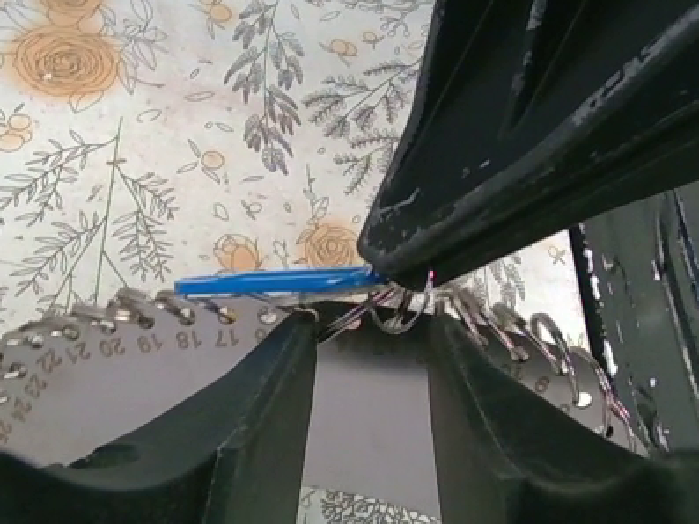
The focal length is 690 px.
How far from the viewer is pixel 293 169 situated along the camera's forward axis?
11.63 inches

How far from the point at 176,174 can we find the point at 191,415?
202 mm

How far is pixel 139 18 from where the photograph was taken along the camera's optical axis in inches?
12.37

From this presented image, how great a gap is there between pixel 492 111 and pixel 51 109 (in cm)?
22.1

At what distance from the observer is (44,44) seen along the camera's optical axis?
29.3 centimetres

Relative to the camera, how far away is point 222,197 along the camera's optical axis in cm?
28.0

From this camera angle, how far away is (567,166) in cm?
10.1

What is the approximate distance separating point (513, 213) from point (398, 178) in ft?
0.083

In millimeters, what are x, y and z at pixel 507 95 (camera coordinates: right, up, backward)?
(27, 28, -114)

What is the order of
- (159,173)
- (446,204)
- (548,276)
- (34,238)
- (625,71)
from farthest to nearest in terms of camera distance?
(548,276), (159,173), (34,238), (446,204), (625,71)

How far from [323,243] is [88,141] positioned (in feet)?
0.333

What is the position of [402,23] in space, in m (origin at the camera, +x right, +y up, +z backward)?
(0.028, 0.128, -0.361)

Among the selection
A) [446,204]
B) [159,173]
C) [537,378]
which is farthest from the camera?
[159,173]

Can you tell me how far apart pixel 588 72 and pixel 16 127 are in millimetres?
239

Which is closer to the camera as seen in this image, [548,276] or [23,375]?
[23,375]

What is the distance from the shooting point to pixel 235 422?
0.087 metres

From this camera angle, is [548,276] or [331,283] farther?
[548,276]

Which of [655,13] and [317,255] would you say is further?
[317,255]

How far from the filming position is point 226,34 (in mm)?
324

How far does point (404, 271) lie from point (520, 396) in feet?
0.117

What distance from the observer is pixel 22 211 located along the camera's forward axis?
25.4 centimetres

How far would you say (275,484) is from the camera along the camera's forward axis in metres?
0.091

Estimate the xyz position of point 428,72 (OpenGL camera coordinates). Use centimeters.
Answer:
(1.5, 3.5, -12.4)
